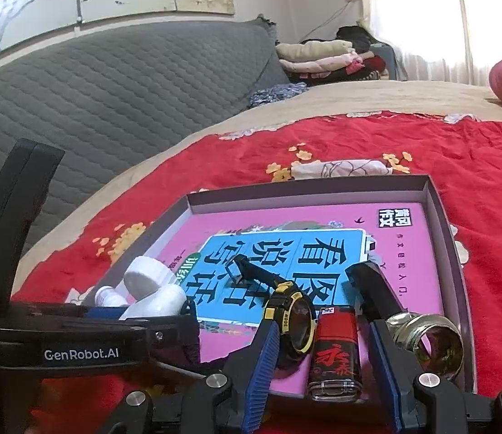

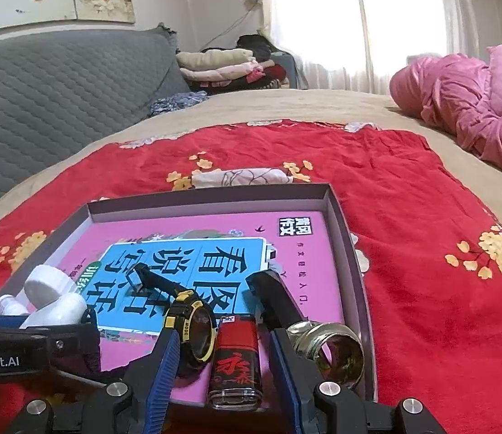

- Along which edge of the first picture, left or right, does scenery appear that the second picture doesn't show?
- Left.
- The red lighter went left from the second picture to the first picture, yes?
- No.
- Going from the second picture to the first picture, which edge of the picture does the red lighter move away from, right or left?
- Left.
